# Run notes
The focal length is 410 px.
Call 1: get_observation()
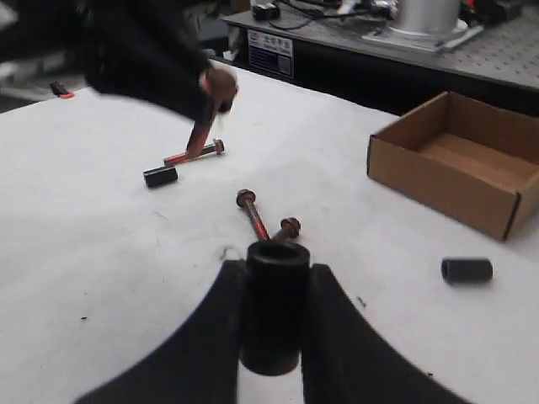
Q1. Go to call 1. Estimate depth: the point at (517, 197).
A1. 33.8 centimeters

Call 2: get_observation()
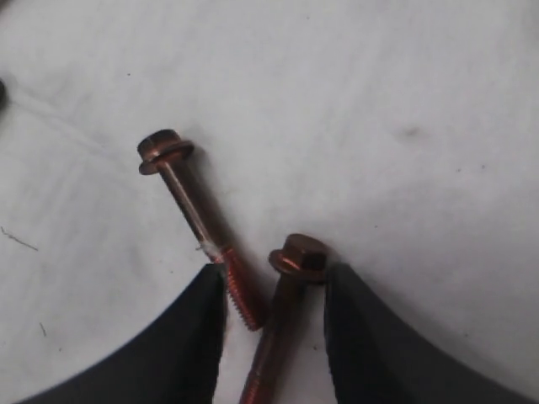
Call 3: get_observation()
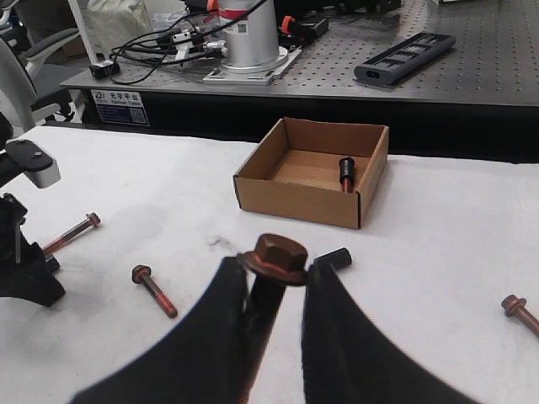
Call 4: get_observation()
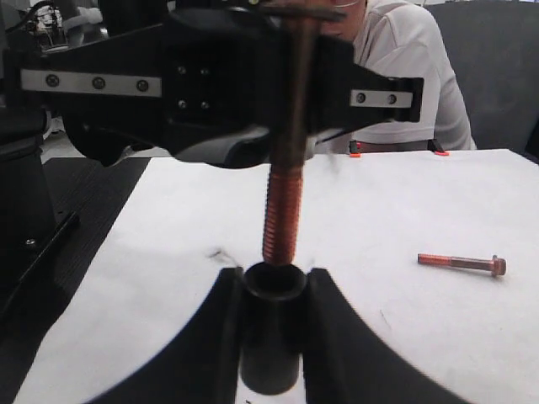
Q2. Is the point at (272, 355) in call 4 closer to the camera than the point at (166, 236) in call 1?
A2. yep

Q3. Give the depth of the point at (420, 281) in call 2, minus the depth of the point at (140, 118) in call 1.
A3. -51.2 centimeters

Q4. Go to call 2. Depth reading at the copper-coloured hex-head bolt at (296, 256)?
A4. 12.3 centimeters

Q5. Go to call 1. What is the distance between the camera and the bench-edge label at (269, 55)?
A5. 79.0 centimeters

